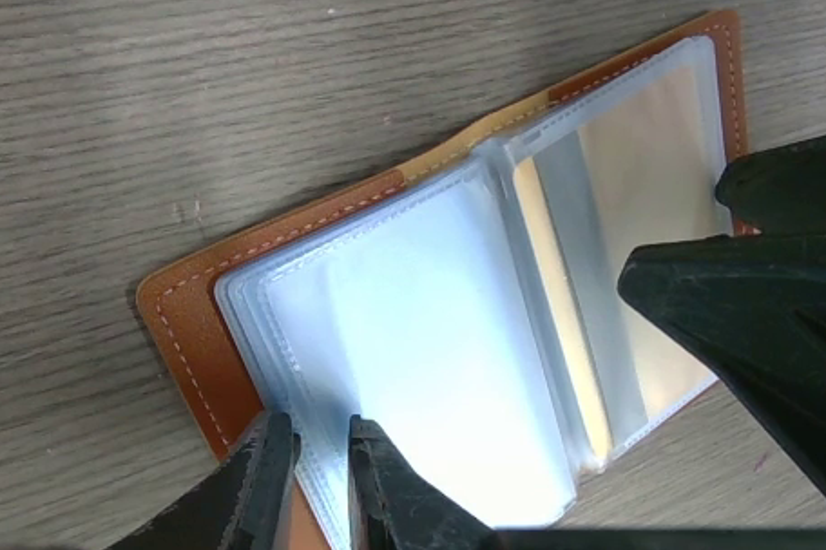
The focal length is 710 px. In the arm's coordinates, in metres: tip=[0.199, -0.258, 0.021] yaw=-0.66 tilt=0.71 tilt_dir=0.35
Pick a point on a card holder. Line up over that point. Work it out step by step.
Card holder: pixel (176, 297)
Where the gripper would land: (312, 429)
Gap right in the image ≈ -0.026 m
Gap up in the image ≈ 0.030 m
Image right, in the arm's axes = (cos(yaw), sin(yaw)) = (cos(-0.66), sin(-0.66)) = (0.790, -0.613)
Image up, in the arm's axes = (-sin(yaw), cos(yaw)) = (0.613, 0.790)
Move = gap right · image right + gap up · image up = -0.026 · (0.790, -0.613) + 0.030 · (0.613, 0.790) = (-0.002, 0.040) m
New position = tip + move = (0.199, -0.258) + (-0.002, 0.040) = (0.197, -0.218) m
Distance to move = √((-0.002)² + 0.040²) = 0.040 m
Lined up before moving (within 0.02 m)? 0.040 ≥ 0.02, so no
